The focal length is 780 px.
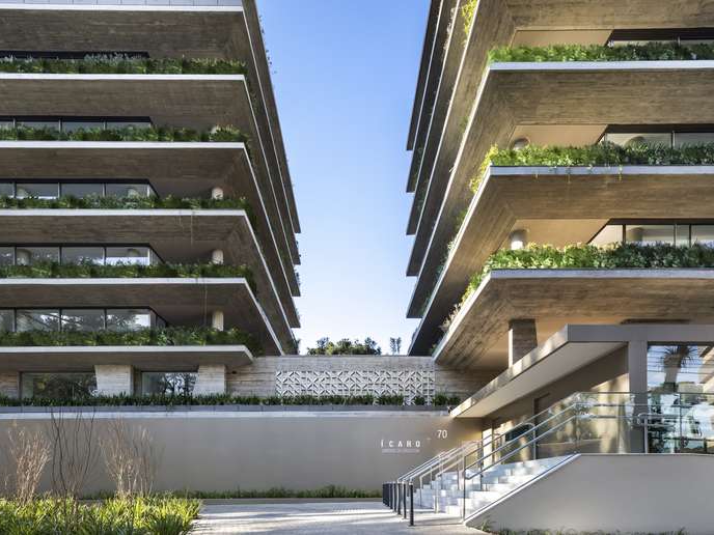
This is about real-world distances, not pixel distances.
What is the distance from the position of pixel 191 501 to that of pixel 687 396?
1216cm

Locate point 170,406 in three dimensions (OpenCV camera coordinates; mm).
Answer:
(-6848, 5131, 28799)

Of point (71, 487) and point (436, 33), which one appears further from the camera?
point (436, 33)

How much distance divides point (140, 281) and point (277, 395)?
285 inches

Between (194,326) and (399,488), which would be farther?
(194,326)

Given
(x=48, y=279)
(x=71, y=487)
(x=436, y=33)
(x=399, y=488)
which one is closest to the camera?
(x=71, y=487)

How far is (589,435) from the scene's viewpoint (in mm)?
13918

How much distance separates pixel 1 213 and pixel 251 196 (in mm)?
10228

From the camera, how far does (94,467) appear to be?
2780 cm

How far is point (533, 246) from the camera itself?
2145 cm

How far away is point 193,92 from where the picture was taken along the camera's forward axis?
99.8ft

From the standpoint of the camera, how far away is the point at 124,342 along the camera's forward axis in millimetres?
29552

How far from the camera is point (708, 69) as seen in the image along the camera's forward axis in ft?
68.4

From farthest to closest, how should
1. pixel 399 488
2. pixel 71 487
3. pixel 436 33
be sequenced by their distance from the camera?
pixel 436 33 → pixel 399 488 → pixel 71 487

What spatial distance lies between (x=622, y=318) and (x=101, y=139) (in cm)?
1998

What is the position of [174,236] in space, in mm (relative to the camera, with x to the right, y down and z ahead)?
(-7221, -1214, 31062)

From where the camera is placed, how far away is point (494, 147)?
2171 centimetres

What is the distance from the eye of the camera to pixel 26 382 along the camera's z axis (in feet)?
106

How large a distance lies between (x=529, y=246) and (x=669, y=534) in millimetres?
9532

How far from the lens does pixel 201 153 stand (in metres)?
30.1

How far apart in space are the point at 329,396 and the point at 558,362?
47.9 ft

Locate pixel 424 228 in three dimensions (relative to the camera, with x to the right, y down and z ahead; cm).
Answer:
(386, -221, 4462)
